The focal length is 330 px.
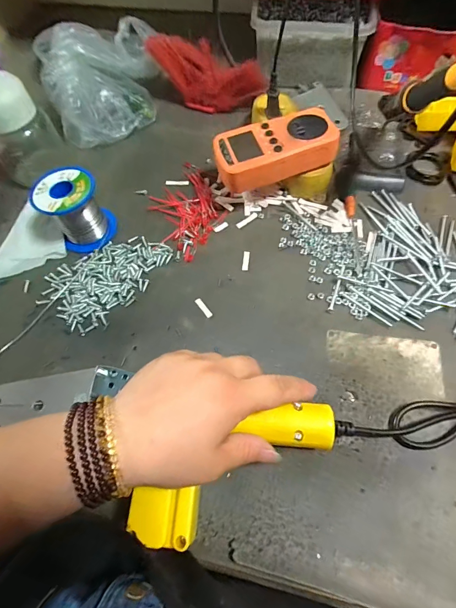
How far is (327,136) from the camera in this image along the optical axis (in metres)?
0.344

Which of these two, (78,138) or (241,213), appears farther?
(78,138)

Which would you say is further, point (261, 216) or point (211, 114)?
point (211, 114)

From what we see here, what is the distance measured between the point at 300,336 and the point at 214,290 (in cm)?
9.9

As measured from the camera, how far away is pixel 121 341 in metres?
0.319

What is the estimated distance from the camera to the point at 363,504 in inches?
10.00

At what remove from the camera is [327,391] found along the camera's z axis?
0.938 feet

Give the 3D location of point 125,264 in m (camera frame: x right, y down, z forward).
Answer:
(-0.111, -0.043, 0.356)

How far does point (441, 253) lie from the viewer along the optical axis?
0.350 meters

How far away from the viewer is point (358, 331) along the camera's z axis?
317 mm

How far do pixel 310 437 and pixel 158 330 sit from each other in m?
0.169

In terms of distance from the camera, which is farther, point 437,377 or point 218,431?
point 437,377

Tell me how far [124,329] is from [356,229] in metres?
0.273

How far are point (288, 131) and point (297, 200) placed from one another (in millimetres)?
75

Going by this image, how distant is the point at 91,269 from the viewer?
1.156ft

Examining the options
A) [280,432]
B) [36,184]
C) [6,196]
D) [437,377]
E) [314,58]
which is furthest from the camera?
[314,58]

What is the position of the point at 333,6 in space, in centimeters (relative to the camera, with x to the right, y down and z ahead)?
(15.1, -42.7, 47.2)

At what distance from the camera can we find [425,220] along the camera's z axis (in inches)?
14.85

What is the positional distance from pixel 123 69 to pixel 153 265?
32.6cm

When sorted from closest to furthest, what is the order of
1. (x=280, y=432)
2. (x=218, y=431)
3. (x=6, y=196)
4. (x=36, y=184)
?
(x=218, y=431), (x=280, y=432), (x=36, y=184), (x=6, y=196)

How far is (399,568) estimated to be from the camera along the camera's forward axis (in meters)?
0.236

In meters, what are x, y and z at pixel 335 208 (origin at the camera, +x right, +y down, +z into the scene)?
(0.125, -0.111, 0.382)

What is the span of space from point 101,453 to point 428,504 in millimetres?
247
